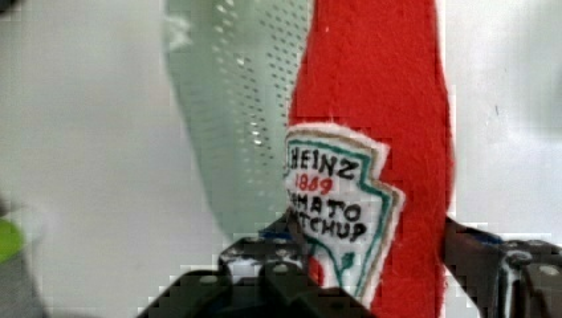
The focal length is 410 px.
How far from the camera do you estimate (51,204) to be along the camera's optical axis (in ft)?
0.99

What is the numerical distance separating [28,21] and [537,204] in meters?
0.41

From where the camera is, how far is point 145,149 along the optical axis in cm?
31.3

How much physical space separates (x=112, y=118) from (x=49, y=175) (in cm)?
6.1

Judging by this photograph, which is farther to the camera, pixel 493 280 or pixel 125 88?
pixel 125 88

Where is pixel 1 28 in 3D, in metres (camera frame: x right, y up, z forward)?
(-0.212, 0.094, 0.303)

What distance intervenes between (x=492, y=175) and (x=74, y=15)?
1.109ft

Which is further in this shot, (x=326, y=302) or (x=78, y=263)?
(x=78, y=263)

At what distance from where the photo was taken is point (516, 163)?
31.8 cm

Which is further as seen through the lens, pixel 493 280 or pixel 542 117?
pixel 542 117

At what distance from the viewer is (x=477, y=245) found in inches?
5.21

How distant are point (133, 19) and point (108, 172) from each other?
0.378 ft

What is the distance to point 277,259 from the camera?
11.7 centimetres

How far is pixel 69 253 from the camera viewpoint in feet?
0.98

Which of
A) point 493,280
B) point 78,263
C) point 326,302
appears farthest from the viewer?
point 78,263

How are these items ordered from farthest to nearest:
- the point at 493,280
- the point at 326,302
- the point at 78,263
the point at 78,263 → the point at 493,280 → the point at 326,302

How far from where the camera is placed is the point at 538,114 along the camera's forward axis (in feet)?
1.02

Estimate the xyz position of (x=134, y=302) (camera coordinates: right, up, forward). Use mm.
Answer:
(-111, -108, 299)

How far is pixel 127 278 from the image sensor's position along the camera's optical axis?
301mm

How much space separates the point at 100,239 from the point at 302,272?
0.797 feet

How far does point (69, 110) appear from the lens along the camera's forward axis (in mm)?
306

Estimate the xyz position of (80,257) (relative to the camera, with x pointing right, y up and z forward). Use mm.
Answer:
(-151, -75, 300)

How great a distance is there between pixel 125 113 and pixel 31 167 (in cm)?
7.8
